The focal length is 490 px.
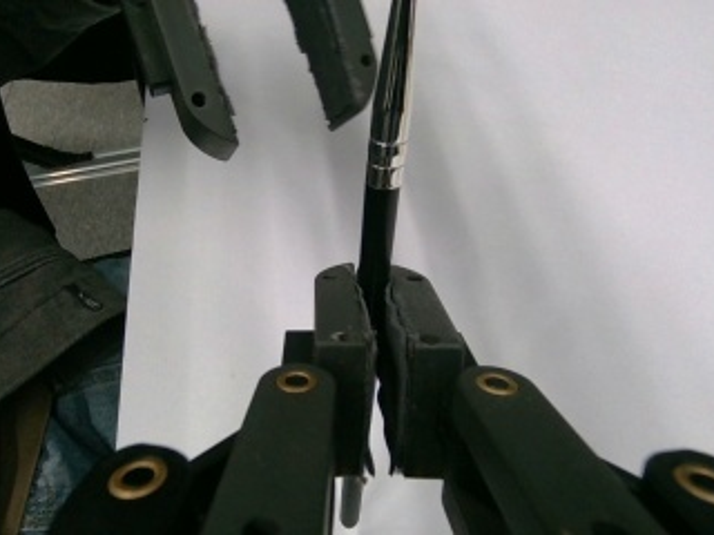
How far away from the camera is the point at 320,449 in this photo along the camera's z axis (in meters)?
0.057

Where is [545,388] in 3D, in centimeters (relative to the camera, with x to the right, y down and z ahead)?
(6.6, 4.3, 17.7)

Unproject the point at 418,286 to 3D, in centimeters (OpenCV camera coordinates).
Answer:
(1.2, 0.4, 9.6)

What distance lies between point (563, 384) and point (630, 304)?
0.045 meters

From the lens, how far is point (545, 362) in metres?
0.182

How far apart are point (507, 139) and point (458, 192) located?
4.4 cm

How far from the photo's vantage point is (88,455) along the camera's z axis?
0.263m

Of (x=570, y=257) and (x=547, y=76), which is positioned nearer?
(x=570, y=257)

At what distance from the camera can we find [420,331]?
0.079m

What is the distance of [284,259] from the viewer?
21.4cm

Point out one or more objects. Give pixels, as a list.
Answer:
- silver band (387,146)

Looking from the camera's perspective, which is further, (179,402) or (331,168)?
(331,168)

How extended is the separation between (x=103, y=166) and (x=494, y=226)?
118.1cm

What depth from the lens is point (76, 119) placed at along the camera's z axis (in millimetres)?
1249

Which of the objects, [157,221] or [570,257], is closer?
[570,257]

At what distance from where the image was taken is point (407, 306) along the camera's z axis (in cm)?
8.7

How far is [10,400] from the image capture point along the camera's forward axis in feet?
0.837

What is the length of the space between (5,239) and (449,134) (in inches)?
10.83
